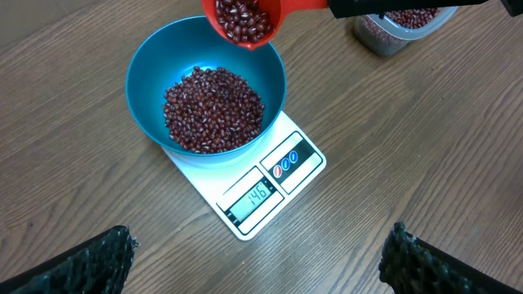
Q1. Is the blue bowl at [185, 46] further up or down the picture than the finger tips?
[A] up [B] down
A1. [A]

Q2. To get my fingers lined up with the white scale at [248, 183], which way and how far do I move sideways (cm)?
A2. 1.8 centimetres left

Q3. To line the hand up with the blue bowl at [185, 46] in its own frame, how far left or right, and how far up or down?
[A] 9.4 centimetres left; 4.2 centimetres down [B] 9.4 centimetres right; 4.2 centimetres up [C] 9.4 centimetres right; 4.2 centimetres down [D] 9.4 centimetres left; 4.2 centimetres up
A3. [D]

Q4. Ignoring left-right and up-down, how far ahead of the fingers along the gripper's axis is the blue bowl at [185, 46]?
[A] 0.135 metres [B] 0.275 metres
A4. [B]

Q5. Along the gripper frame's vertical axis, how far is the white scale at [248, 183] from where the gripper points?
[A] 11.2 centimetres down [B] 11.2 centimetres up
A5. [A]

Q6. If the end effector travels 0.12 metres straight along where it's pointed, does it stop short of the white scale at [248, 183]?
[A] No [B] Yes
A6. [B]

